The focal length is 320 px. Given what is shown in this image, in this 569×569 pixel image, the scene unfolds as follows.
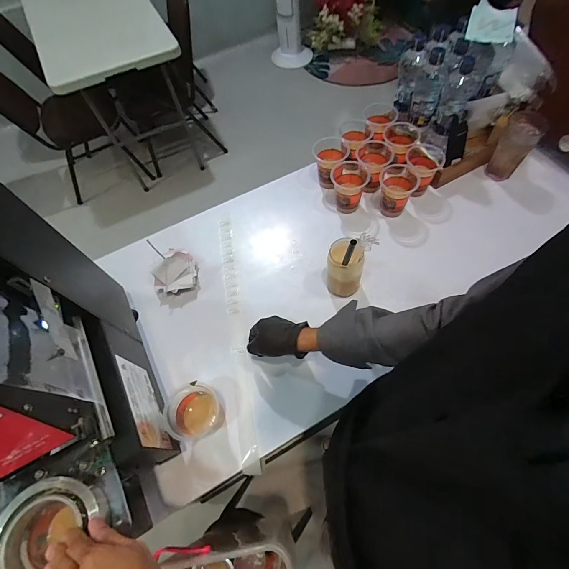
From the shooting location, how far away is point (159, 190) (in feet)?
7.285

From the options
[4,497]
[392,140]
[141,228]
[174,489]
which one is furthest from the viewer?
[141,228]

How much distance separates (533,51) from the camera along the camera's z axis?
2.528ft

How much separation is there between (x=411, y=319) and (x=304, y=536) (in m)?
1.176

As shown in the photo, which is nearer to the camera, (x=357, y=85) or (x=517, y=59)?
(x=517, y=59)

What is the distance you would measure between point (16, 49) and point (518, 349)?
8.747 ft

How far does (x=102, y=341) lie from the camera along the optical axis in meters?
0.508

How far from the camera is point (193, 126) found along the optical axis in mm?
2069

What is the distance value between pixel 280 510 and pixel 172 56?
2113 mm

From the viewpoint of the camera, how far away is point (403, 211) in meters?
0.780

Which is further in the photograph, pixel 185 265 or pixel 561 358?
pixel 185 265

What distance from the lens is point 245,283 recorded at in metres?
0.757

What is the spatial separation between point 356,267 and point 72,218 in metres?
2.040

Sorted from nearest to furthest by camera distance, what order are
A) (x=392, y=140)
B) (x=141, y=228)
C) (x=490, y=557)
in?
1. (x=490, y=557)
2. (x=392, y=140)
3. (x=141, y=228)

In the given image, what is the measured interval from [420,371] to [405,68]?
73.4 centimetres

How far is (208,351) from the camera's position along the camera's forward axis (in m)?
0.675

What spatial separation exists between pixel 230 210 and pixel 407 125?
499mm

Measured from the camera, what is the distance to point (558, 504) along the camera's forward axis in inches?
6.65

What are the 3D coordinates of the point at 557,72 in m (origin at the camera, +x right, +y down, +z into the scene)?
(0.660, -0.509, 0.757)

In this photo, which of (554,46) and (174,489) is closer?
(174,489)

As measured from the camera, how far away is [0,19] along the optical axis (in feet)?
6.110

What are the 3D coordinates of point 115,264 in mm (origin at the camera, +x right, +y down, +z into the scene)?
(-396, -43, 787)

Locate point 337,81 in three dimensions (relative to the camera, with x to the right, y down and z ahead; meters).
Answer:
(0.388, -1.445, 2.353)
